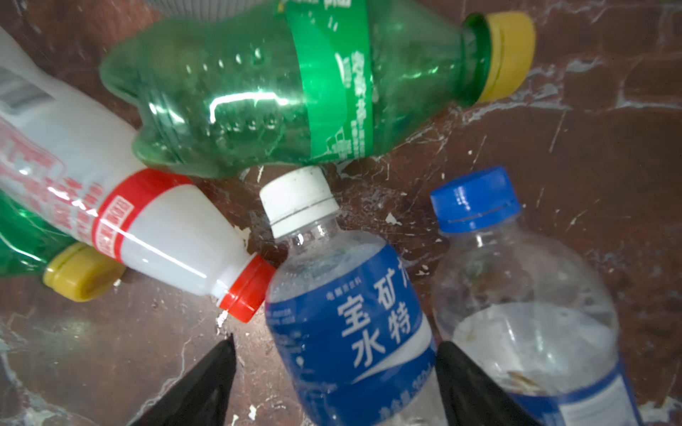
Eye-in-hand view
**Question:** From the wrist cam's point of view, where is the blue cap at pixel column 477, row 200 relative to the gripper's aim, horizontally and vertically?
**Answer:** right by 56 mm / up by 52 mm

**Question:** From the gripper's perspective, how far above or below its aim is the green bottle at pixel column 306, row 82?
**Answer:** up by 89 mm

**Question:** How far do the fingertips need to slide left or right to match up with the green bottle at pixel column 306, row 82?
**Answer:** left by 7 mm

**Question:** Depth of the blue cap at pixel column 477, row 200 from the viewer?
**Answer:** around 90 mm

